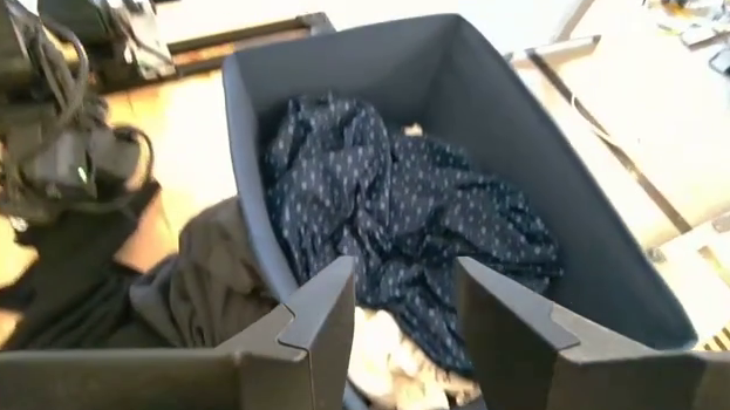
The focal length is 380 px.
Estimate, in the real 3D scene, the distance from the spot at column 434, row 346 to the spot at column 18, row 97. Tell me briefly.
43.0 centimeters or so.
Estimate, in the real 3D scene, the distance from the spot at column 442, row 82 to the spot at column 247, row 73. Tell me briefly.
23.7 centimeters or so.
Estimate, in the real 3D scene, the distance from the spot at column 510, row 384 to the spot at column 420, row 291. Tell me briefly.
31.5 centimeters or so.
How far into the scene is the spot at column 18, row 97, counting from the camera? Tell me briefly.
Estimated at 32.3 centimeters.
